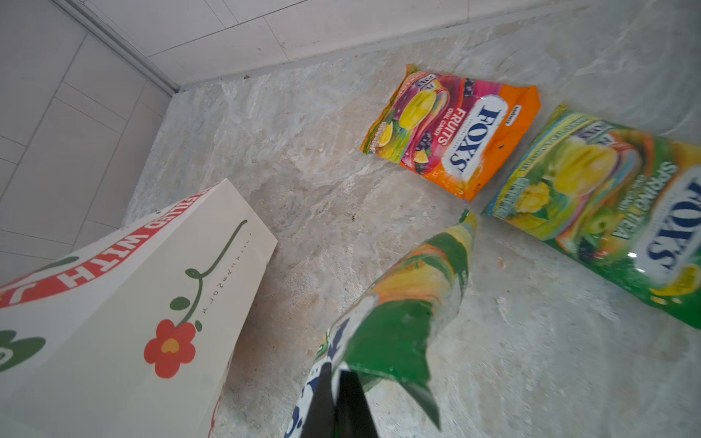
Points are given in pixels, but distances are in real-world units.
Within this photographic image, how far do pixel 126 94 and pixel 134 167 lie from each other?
16.8 centimetres

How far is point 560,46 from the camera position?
286 mm

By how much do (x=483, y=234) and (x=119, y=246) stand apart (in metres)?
0.36

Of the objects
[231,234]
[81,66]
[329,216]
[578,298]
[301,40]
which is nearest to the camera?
[578,298]

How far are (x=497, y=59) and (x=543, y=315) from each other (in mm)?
292

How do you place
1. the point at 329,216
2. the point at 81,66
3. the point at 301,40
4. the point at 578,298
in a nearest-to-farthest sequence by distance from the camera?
1. the point at 578,298
2. the point at 329,216
3. the point at 301,40
4. the point at 81,66

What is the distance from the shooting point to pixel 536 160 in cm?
24.0

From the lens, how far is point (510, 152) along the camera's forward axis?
25.9cm

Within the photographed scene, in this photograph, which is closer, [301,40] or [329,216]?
[329,216]

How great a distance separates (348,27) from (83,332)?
50.2 cm

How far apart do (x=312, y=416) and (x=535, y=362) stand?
0.25 metres

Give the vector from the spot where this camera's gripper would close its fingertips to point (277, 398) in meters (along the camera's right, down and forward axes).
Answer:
(-0.076, 0.144, 0.220)

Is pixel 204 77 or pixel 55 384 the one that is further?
pixel 204 77

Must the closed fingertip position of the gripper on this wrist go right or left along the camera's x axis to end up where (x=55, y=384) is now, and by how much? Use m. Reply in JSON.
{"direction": "left", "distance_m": 0.154}

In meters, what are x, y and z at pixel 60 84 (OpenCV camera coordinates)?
(-0.588, -0.304, 0.522)

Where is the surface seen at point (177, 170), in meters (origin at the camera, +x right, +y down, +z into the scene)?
(-0.360, -0.137, 0.550)

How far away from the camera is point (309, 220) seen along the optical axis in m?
0.37

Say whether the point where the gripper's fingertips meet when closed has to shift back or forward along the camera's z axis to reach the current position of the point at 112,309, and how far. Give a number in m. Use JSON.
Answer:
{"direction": "forward", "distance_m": 0.074}

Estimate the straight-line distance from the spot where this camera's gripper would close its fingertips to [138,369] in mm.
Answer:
161

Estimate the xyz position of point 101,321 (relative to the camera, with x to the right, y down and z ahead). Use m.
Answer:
(-0.155, 0.052, 0.161)

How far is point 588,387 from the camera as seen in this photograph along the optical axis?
0.20 meters

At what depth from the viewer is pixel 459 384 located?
0.785 ft

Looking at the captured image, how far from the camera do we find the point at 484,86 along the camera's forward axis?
11.07 inches

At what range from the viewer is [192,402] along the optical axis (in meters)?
0.19

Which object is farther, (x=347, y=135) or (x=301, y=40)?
(x=301, y=40)

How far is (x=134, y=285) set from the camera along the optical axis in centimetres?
18.5

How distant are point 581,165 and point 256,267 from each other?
35.0 centimetres
